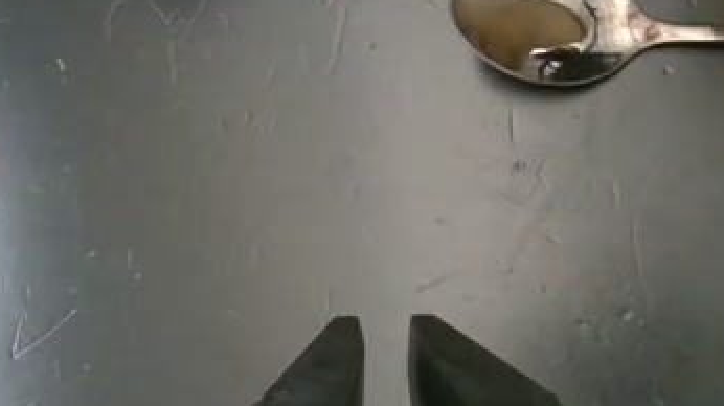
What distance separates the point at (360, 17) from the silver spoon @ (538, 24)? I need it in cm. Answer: 6.8 cm
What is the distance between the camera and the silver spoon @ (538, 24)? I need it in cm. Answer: 19.2 cm
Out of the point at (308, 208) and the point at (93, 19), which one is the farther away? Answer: the point at (93, 19)
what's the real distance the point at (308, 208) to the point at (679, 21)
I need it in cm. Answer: 12.5 cm
